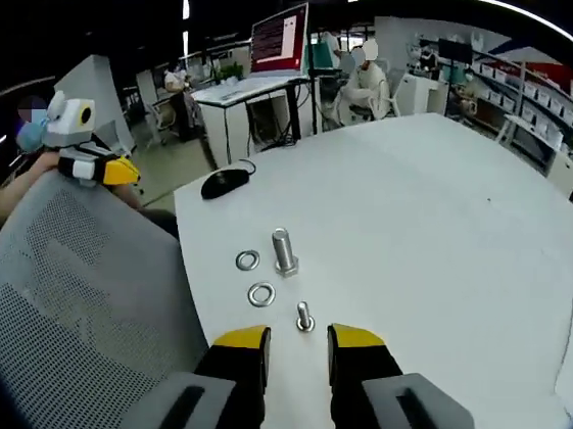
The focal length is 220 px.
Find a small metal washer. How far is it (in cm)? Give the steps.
Pixel: (256, 286)
Edge pixels: (247, 294), (274, 294)
Size in pixels = 274 - 247 = 27 px
Actual size ≈ 3.5 cm
Depth = focal length · actual size / size in pixels = 220 · 3.5 / 27 = 28.5 cm
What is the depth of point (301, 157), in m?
0.509
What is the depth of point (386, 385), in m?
0.054
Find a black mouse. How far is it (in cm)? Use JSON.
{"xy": [225, 181], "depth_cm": 43.3}
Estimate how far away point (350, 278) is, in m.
0.268
